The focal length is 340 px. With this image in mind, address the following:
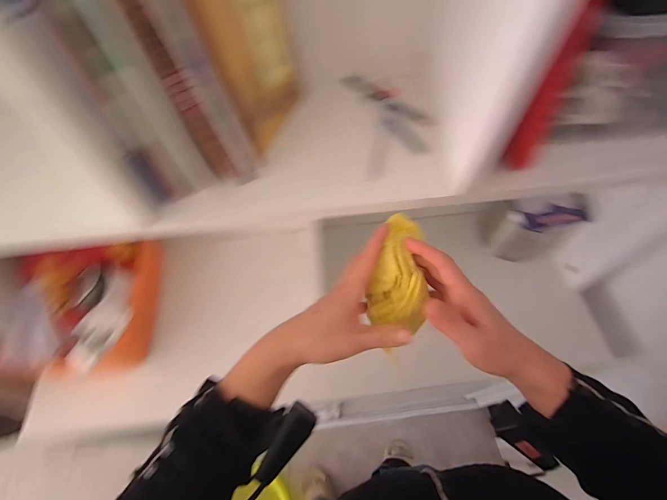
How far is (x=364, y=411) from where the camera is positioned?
3.775ft

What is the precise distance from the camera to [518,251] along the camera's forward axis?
0.747 meters

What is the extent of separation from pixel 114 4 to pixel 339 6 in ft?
0.920

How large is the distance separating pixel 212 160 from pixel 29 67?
6.10 inches

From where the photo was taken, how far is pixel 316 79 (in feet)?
1.614

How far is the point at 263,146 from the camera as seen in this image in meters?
0.410

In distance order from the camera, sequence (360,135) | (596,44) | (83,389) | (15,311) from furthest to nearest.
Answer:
1. (83,389)
2. (15,311)
3. (360,135)
4. (596,44)

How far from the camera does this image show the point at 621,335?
26.54 inches

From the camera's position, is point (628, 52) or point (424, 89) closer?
point (628, 52)

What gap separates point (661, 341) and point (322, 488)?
1063 millimetres

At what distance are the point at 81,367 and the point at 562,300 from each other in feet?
2.961

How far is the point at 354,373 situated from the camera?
1.173 metres

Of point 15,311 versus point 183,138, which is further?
point 15,311

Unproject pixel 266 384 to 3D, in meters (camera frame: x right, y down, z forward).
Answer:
(-0.058, 0.116, 0.296)

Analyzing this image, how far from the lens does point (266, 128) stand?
1.342 ft

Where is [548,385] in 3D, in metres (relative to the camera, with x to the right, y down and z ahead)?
(0.183, 0.116, 0.292)

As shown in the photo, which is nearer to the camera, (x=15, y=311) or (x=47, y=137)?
(x=47, y=137)

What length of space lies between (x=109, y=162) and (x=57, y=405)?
564mm

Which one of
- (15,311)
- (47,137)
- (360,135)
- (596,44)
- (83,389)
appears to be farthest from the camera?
(83,389)

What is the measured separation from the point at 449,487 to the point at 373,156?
0.358 meters

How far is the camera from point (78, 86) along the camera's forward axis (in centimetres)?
25.7

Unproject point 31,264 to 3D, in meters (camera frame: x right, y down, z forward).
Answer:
(-0.501, 0.025, 0.568)

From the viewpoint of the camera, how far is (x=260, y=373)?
29.5 cm
